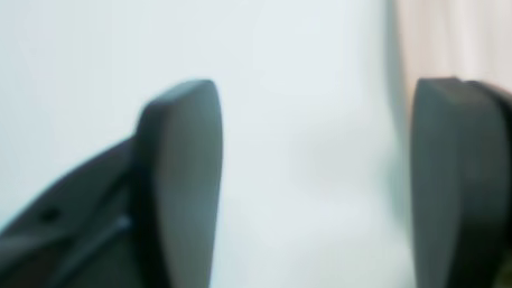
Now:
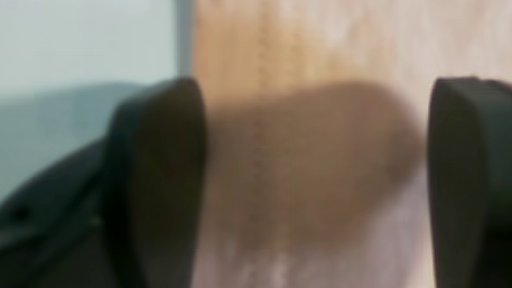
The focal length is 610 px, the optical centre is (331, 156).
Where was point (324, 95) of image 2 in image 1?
out of view
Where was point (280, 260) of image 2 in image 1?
out of view
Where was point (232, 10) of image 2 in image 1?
out of view
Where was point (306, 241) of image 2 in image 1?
out of view
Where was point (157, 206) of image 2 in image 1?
on the gripper
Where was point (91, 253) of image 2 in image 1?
on the gripper
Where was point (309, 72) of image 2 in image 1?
out of view
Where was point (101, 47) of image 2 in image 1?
out of view
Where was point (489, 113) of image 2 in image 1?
on the gripper
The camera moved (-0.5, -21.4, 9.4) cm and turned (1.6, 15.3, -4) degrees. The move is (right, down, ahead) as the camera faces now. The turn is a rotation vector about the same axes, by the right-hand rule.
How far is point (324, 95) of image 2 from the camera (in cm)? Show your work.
In image 1: out of view, so can't triangulate
Estimated depth ≈ 12.9 cm
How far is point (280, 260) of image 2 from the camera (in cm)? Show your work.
In image 1: out of view, so can't triangulate
Estimated depth ≈ 12.5 cm
